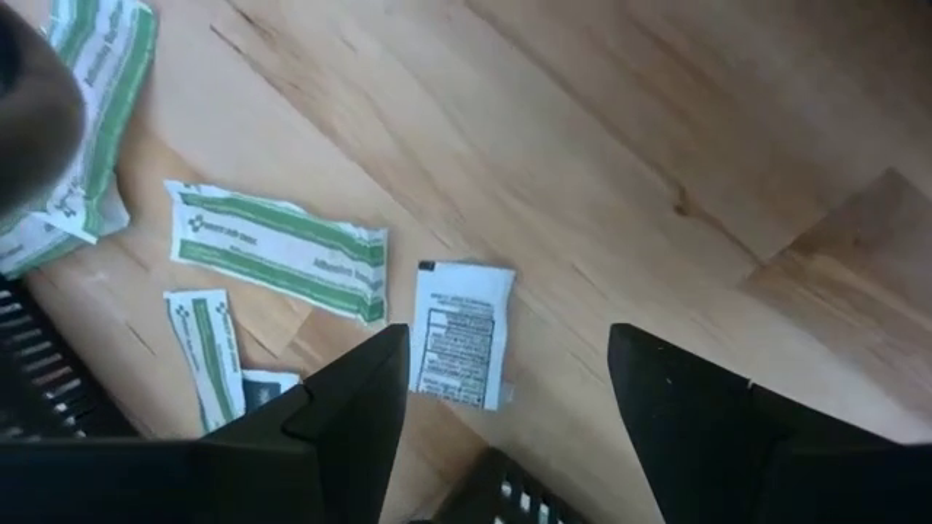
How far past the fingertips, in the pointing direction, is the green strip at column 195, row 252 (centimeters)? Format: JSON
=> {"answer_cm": 6.2}
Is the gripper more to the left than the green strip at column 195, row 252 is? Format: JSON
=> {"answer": false}
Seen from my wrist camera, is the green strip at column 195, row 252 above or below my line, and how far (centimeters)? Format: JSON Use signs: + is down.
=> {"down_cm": -0.3}
